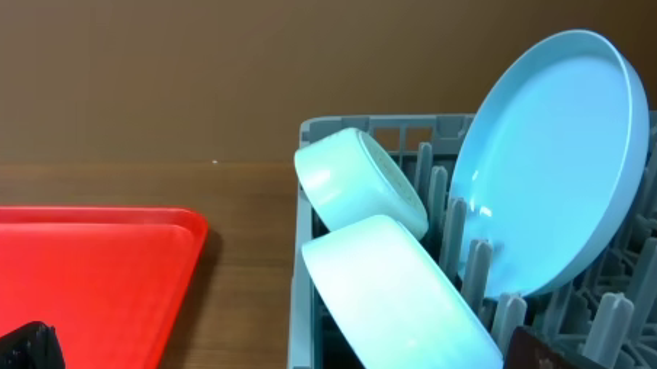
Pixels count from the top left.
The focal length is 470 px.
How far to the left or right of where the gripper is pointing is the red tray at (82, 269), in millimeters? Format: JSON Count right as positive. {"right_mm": -181}
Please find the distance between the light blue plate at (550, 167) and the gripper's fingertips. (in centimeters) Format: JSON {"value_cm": 30.5}
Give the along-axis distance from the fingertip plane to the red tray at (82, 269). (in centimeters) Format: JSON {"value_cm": 28.1}
